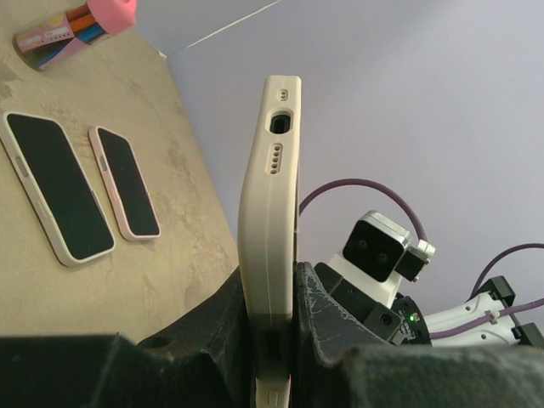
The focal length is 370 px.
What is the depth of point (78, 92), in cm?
46.2
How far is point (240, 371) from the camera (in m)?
0.094
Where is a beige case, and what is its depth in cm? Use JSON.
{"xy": [69, 261], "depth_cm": 32.4}
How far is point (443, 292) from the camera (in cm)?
78.4
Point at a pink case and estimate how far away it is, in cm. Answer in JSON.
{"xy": [93, 136], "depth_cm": 44.0}
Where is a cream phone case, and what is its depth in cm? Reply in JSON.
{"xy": [269, 195], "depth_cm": 8.1}
